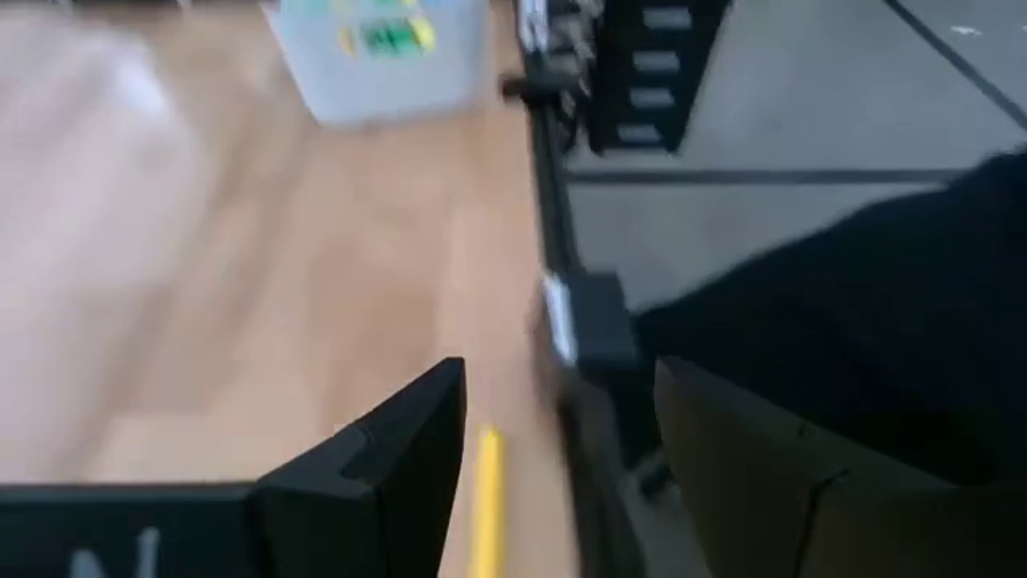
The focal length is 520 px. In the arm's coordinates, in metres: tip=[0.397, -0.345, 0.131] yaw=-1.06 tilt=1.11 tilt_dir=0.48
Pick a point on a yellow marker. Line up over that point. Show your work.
Yellow marker: at (487, 548)
Going straight down, the gripper lands at: (526, 561)
Gap right in the image ~ -0.015 m
Gap up in the image ~ 0.005 m
Image right, in the arm's axes = (cos(yaw), sin(yaw)) = (cos(-1.06), sin(-1.06)) = (0.489, -0.872)
Image up, in the arm's axes = (-sin(yaw), cos(yaw)) = (0.872, 0.489)
Move = gap right * image right + gap up * image up = -0.015 * (0.489, -0.872) + 0.005 * (0.872, 0.489) = (-0.003, 0.016) m
Goal = tip + move = (0.397, -0.345) + (-0.003, 0.016) = (0.394, -0.329) m
Length of the move = sqrt((-0.003)**2 + 0.016**2) = 0.016 m
Lined up to begin with (within 0.02 m)? 0.016 < 0.02, so yes
